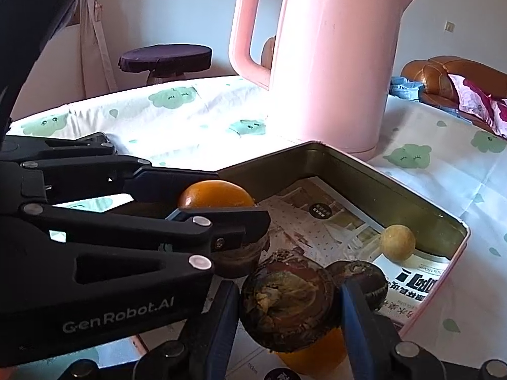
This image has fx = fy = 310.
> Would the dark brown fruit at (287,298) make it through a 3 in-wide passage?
Yes.
